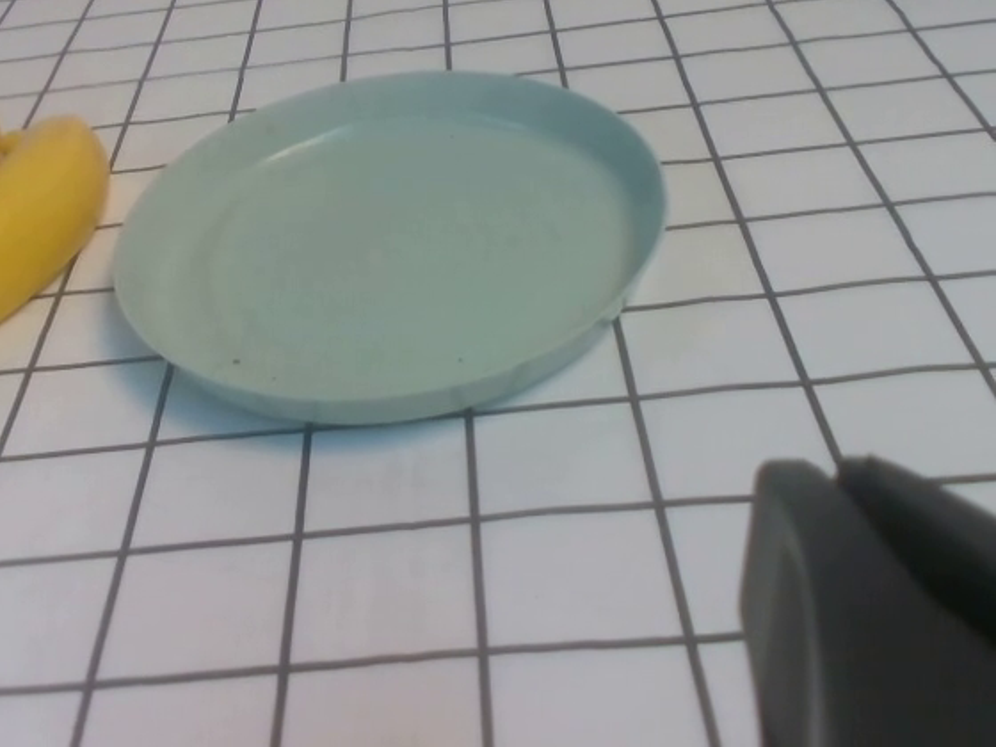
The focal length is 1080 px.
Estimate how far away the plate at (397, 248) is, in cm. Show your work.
True size: about 19.2 cm
Edges: (118, 297), (665, 201)
Size in pixels = sqrt((665 - 118)^2 + (297 - 201)^2) = 555 px
Distance = focal length * true size / size in pixels = 1080 * 19.2 / 555 = 37.4 cm
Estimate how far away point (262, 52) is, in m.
0.541
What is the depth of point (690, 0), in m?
0.523
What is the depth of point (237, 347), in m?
0.366
